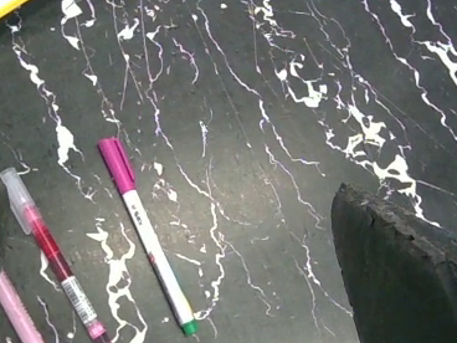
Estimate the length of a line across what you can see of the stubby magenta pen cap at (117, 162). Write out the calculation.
Real span ≈ 3.8 cm
Endpoints: (106, 138), (130, 189)
Apparent span = √((130 - 106)² + (189 - 138)²) = 56 px
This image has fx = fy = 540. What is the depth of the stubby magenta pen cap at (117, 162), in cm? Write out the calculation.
Distance from the camera = focal length × real span / apparent span = 540 × 3.8 / 56 = 36.6 cm
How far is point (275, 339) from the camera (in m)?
0.351
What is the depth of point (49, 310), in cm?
33.8
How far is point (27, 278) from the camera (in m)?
0.343
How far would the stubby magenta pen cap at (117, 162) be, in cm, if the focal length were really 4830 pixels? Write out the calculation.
Distance from the camera = focal length × real span / apparent span = 4830 × 3.8 / 56 = 327.8 cm
